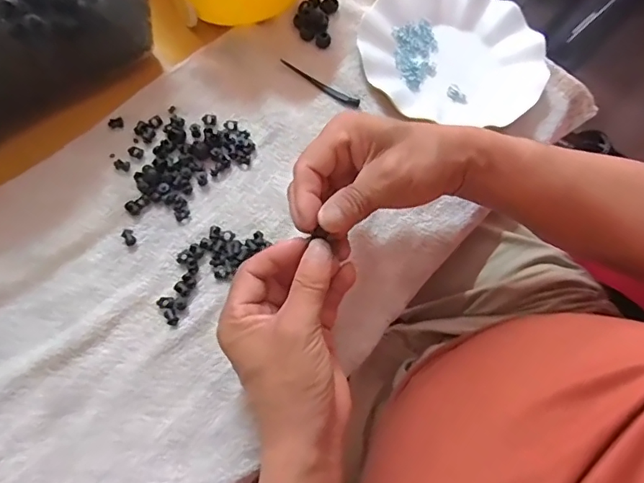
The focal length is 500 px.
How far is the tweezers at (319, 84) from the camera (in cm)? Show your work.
Edges: (281, 63), (359, 104)
True size across the view ≈ 8.4 cm
Apparent size = √((359 − 281)² + (104 − 63)²) = 88 px
Depth = focal length × true size ÷ apparent size = 500 × 8.4 ÷ 88 = 47.7 cm
